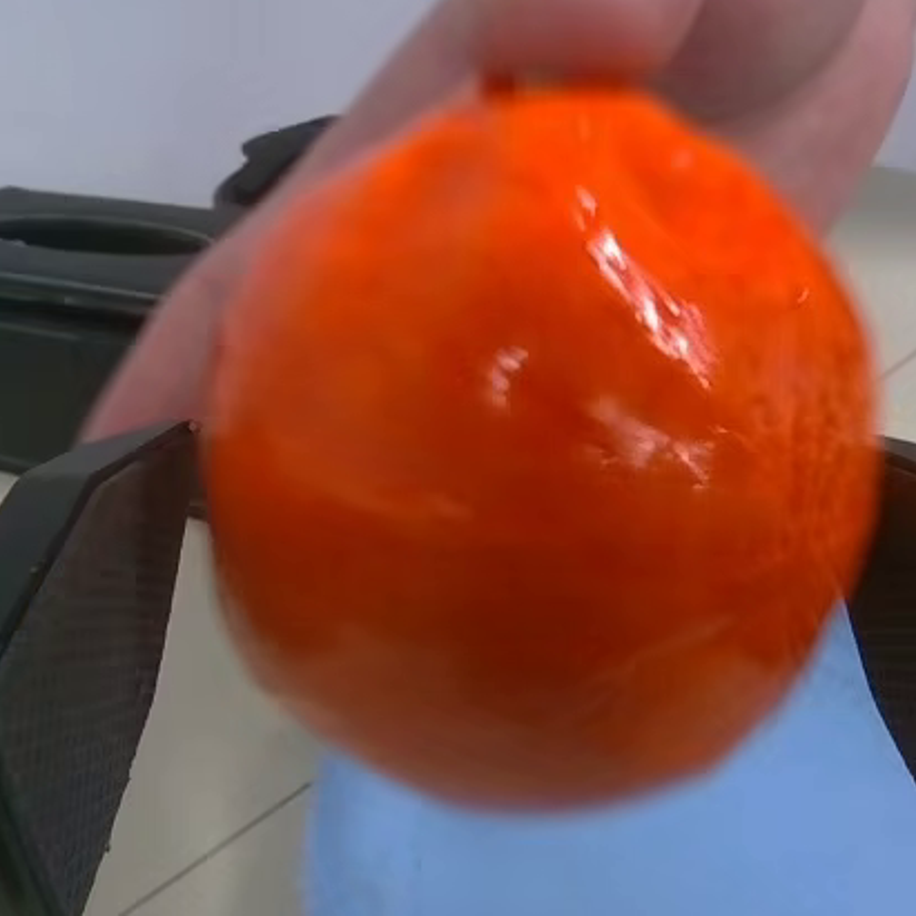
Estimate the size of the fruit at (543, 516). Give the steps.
True size ≈ 6.4 cm
Opposite edges: (520, 93), (560, 805)
Size in the image = √((560 − 520)² + (805 − 93)²) = 713 px
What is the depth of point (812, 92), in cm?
14.6
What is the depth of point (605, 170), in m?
0.07
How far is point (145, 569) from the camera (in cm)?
8.2
